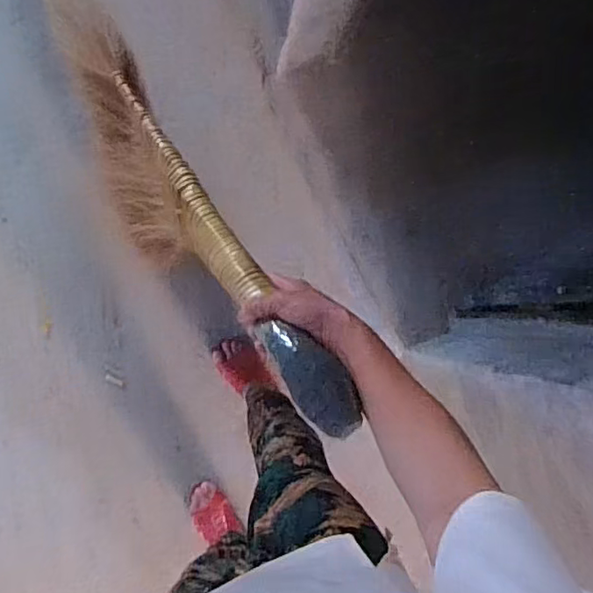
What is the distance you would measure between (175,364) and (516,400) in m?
0.70

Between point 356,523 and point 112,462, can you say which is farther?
point 112,462

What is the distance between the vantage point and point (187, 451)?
47.90 inches

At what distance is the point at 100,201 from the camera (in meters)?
1.14

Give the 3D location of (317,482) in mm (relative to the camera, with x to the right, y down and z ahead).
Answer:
(25, 232, 706)

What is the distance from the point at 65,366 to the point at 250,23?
2.745 ft

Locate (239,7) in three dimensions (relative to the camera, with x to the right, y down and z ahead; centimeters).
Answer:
(-12.3, -62.2, 121.7)

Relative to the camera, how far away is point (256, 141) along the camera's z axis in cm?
124.8

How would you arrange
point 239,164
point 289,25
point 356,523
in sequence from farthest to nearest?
1. point 239,164
2. point 289,25
3. point 356,523

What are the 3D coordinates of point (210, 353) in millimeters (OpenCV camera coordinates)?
(-186, 123, 1216)

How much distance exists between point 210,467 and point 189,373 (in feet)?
0.69

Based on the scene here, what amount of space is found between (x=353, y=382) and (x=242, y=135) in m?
0.86

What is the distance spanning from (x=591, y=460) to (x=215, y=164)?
931 millimetres

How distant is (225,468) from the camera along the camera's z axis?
3.953 ft

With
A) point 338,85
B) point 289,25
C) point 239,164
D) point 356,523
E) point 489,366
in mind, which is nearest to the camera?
point 356,523

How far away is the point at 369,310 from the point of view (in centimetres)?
126.2

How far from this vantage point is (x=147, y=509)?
120.3 centimetres

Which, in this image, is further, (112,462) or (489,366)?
(112,462)

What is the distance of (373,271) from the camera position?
49.00 inches

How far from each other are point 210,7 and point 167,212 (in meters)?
0.67

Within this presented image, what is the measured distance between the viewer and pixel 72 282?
1.18 metres

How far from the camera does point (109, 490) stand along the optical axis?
1213 mm

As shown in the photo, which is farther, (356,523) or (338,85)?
(338,85)
